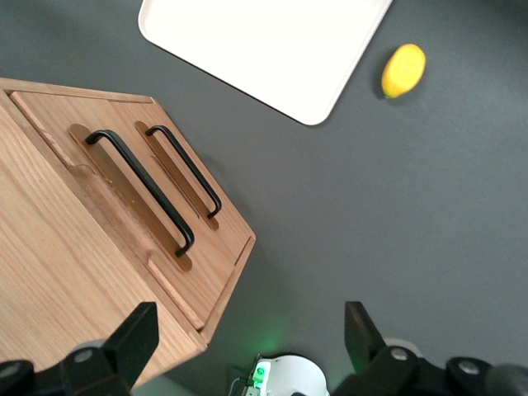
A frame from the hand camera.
Prompt: Please report the left/right offset of the handle located at (110, 135) from the gripper. Reply in plain English.
Response: The lateral offset of the handle located at (110, 135) from the gripper fingertips is 0.162 m left.

Prompt: Along the direction of approach, how far does the handle located at (110, 135) lie ahead of the tips? Reply in plain English.
Response: To be level with the handle located at (110, 135), the gripper must still advance 0.201 m.

Prompt: How far vertically does the handle located at (110, 135) sit from the gripper's forward line, in the gripper's own frame? Reply in plain English.
Response: To line the gripper up with the handle located at (110, 135) in its own frame, it must move 0.096 m up.

